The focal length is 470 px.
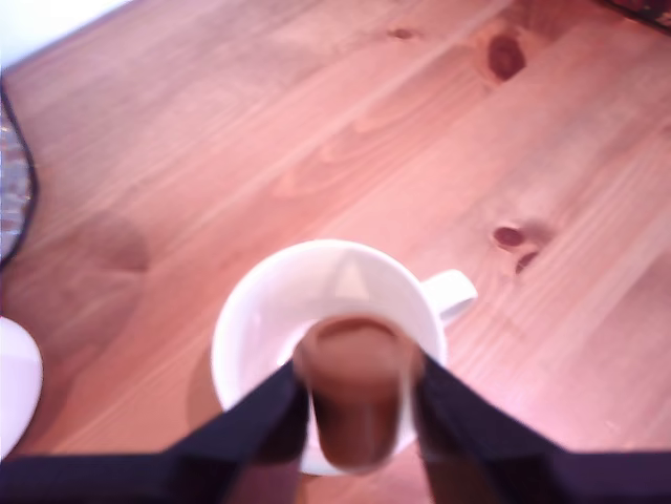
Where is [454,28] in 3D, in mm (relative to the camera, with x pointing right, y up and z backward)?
(81, 160, -335)

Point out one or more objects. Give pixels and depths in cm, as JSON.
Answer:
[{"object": "brown coffee capsule", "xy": [356, 395], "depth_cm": 9.4}, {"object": "coffee cup", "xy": [315, 305], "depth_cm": 21.1}]

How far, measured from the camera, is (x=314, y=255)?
18.0 centimetres

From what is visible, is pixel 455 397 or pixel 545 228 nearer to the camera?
pixel 455 397

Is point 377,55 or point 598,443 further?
point 377,55

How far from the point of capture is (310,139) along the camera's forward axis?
0.295 metres

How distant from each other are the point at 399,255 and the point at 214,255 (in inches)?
4.06

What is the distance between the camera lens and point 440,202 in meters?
0.278

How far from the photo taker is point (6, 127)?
249mm

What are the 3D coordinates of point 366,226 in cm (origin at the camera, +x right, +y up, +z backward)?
(1.6, 1.7, -27.1)

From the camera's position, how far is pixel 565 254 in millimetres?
265

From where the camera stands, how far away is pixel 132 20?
13.09 inches

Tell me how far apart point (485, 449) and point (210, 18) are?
345 mm

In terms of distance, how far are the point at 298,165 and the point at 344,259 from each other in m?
0.122

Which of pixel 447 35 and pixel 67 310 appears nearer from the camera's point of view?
pixel 67 310

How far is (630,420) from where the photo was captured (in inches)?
9.04

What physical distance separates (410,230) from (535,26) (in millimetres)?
189

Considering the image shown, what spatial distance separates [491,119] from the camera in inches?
11.94
